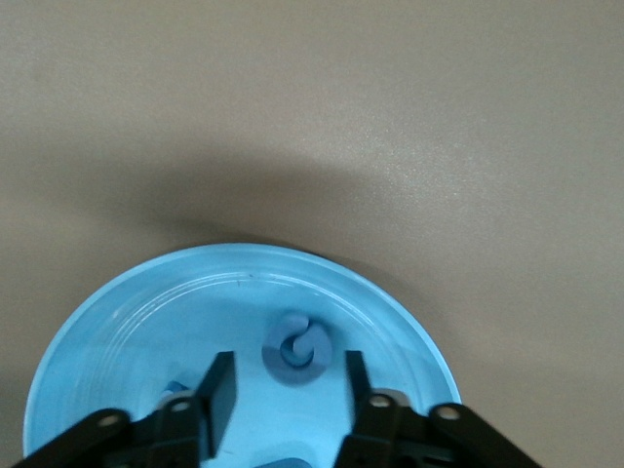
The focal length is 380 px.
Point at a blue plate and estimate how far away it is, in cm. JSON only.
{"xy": [154, 327], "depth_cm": 18.0}
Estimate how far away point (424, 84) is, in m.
0.168
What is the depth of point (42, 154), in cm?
17.3
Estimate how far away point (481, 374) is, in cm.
18.7
